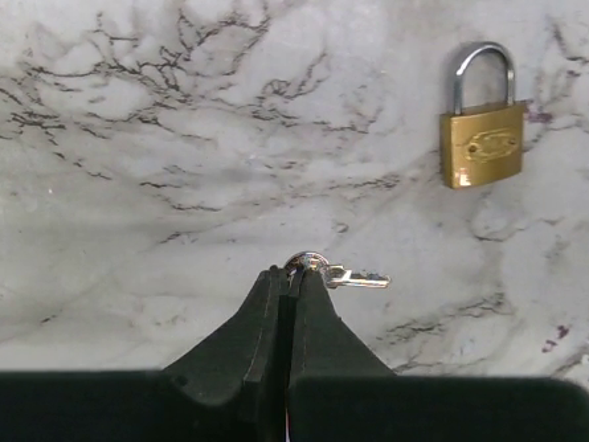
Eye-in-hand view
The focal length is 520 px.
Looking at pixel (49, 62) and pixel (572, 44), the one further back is pixel (572, 44).
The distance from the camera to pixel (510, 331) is 27.0 centimeters.
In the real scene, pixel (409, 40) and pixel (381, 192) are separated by 6.1 centimeters, point to point.
